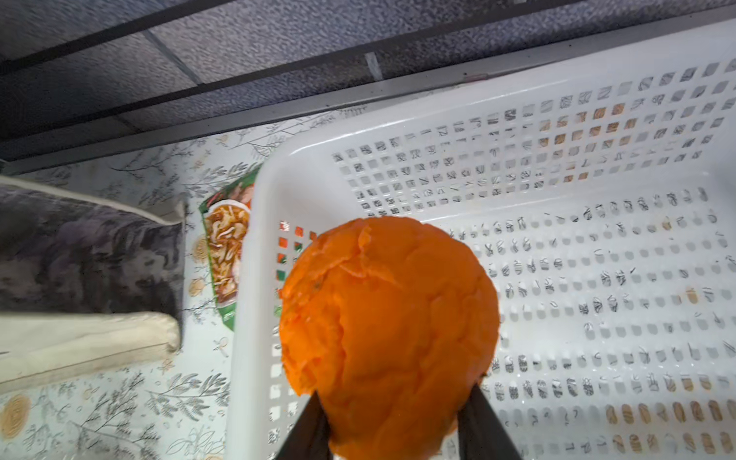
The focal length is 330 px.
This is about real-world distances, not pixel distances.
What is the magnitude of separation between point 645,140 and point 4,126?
736 millimetres

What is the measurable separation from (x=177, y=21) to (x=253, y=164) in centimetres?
14.2

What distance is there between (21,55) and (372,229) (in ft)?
1.58

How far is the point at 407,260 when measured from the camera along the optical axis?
0.09m

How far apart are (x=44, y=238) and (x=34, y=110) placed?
26.2 cm

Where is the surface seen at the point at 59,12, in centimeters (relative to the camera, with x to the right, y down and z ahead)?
(-28.4, -18.9, 31.7)

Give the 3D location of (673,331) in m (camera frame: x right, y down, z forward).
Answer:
(0.204, 0.063, 0.208)

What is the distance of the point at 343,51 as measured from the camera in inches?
13.64

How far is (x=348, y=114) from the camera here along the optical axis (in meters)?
0.35

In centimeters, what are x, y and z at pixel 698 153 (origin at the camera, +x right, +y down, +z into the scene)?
(23.7, -5.1, 21.7)

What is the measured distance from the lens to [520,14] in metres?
0.30

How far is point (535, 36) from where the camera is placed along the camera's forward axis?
0.31 meters

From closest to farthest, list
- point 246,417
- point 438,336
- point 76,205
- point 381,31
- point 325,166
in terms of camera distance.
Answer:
point 438,336
point 246,417
point 325,166
point 76,205
point 381,31

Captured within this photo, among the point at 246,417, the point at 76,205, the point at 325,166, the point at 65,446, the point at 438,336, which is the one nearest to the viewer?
the point at 438,336

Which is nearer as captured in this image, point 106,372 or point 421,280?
point 421,280

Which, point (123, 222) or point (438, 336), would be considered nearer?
point (438, 336)

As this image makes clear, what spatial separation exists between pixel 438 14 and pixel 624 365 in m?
0.31

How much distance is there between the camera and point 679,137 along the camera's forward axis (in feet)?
0.69

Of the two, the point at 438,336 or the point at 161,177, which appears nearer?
the point at 438,336

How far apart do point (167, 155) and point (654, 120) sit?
19.18 inches

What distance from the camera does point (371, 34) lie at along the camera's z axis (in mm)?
326

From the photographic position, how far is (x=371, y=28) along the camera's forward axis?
32.2 cm

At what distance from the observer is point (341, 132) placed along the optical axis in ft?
0.71
